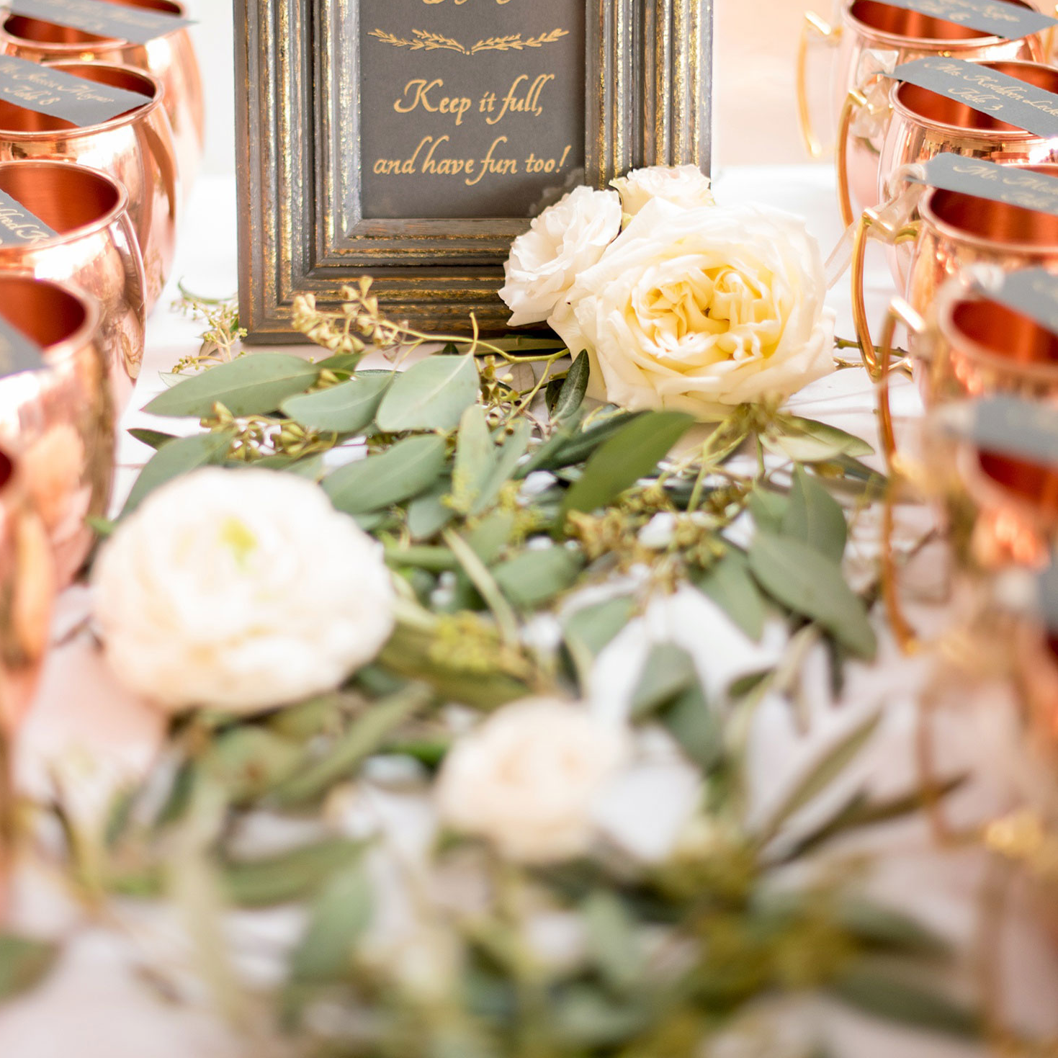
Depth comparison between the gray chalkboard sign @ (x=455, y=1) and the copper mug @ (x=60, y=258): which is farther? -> The more distant is the gray chalkboard sign.
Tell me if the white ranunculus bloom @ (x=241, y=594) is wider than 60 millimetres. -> Yes
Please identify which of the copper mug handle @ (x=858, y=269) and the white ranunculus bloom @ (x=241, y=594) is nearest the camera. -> The white ranunculus bloom is closest.
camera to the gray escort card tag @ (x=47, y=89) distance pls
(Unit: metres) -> 0.788 metres from the camera.
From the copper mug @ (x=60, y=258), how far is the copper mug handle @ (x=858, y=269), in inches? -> About 11.8 inches, straight-line.
